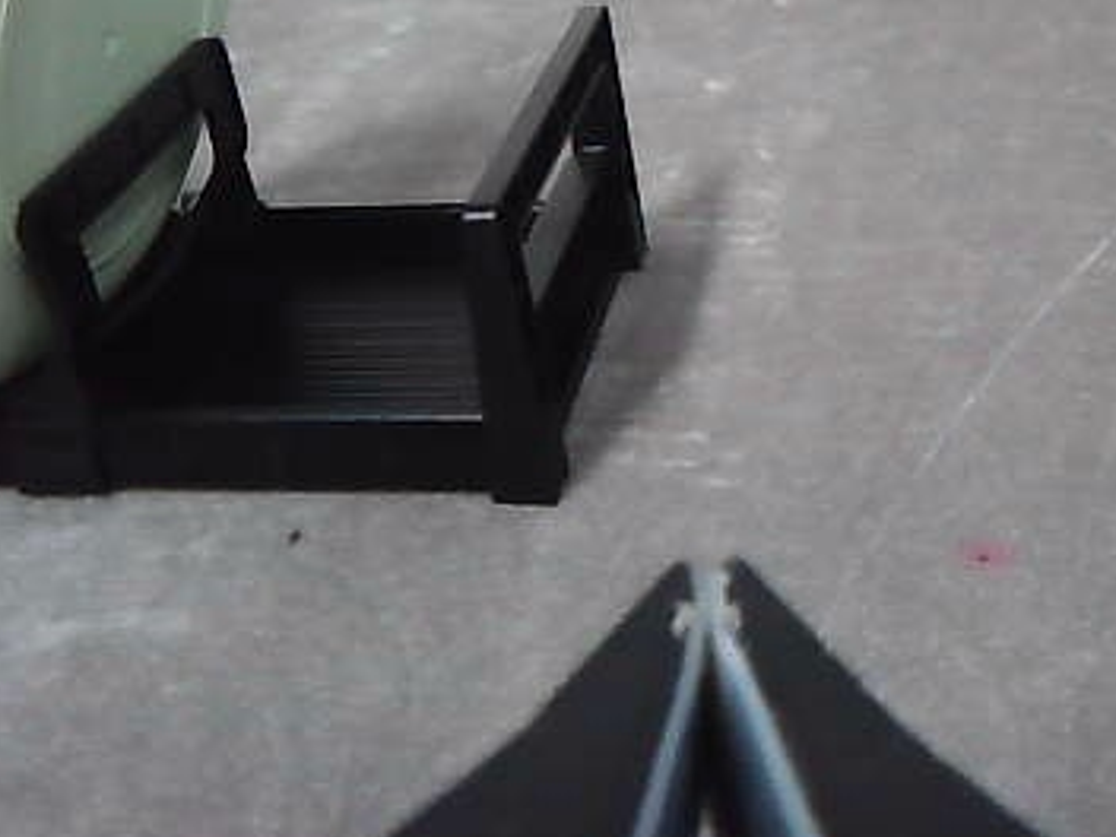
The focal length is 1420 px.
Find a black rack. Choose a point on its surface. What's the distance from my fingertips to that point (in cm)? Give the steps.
Where the fingertips would meet: pixel (708, 598), depth ≈ 13.4 cm
Black rack: pixel (299, 343), depth ≈ 40.1 cm
Forward = object depth - fingertip depth = 40.1 - 13.4 = 26.7 cm
Right of the fingertips ≈ -11.5 cm
Down from the fingertips ≈ -2.0 cm
Distance = sqrt(forward^2 + right^2 + down^2) = sqrt(26.7^2 + (-11.5)^2 + (-2.0)^2) = 29.1 cm
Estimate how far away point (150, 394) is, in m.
0.378
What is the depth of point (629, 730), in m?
0.095
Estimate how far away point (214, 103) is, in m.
0.408
